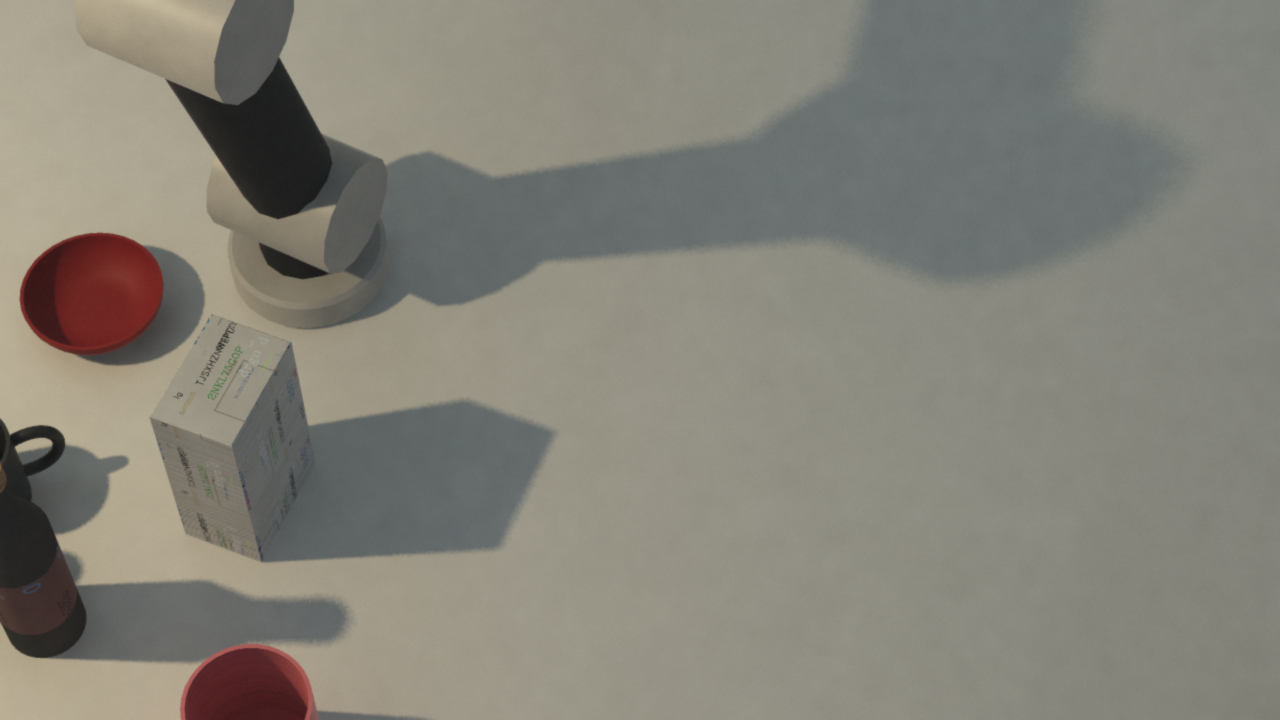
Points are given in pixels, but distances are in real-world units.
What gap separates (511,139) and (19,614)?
1.986 feet

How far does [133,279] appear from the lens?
1.880m

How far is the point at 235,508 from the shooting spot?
168.7cm

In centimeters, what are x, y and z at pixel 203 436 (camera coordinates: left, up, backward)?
(30.8, -5.4, -160.7)

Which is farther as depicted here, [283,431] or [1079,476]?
[1079,476]

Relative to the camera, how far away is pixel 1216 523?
5.867ft

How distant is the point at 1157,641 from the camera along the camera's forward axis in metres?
1.732

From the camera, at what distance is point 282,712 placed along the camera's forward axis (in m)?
1.681

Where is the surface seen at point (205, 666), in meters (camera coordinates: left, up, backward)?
(0.303, -0.214, -1.587)

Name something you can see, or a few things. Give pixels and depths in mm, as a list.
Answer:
- mug [30,468]: 1764 mm
- box [234,437]: 1606 mm

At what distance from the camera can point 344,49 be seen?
2.028 m

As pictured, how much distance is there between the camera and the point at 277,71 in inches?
63.29

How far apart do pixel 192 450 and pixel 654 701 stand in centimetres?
38.7

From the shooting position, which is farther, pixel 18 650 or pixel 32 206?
pixel 32 206

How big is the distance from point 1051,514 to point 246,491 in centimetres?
62.4

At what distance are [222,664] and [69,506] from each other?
0.819ft

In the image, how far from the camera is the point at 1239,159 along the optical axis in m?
1.983

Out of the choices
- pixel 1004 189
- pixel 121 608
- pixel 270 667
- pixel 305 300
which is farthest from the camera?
pixel 1004 189
